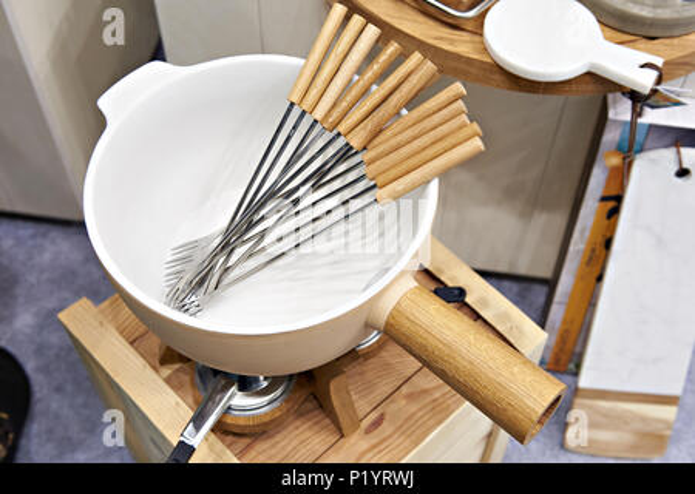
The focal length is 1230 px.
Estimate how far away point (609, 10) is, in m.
0.820
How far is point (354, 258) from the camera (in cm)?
84.7
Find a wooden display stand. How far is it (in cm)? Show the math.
Pixel: (323, 400)
Edges: (96, 386), (536, 358)
Span in the image = √((536 - 96)² + (386 - 358)²) = 441 px
True span ≈ 31.6 cm
Distance from the camera = focal length · true span / span in the image = 1230 · 31.6 / 441 = 88.1 cm
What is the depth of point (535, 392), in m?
0.688
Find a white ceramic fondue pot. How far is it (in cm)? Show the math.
Pixel: (269, 315)
Edges: (102, 107), (533, 431)
Span in the image = √((533 - 102)² + (431 - 107)²) = 539 px
True span ≈ 35.4 cm
Distance from the camera = focal length · true span / span in the image = 1230 · 35.4 / 539 = 80.8 cm
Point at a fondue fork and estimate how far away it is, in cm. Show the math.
Pixel: (372, 161)
Edges: (166, 281), (462, 111)
Span in the image = √((462 - 166)² + (281 - 111)²) = 341 px
True span ≈ 20.5 cm
Distance from the camera = focal length · true span / span in the image = 1230 · 20.5 / 341 = 73.9 cm
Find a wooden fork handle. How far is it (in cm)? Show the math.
Pixel: (427, 155)
Edges: (376, 182), (479, 127)
Span in the image = √((479 - 376)² + (182 - 127)²) = 117 px
True span ≈ 7.0 cm
Distance from the camera = focal length · true span / span in the image = 1230 · 7.0 / 117 = 73.6 cm
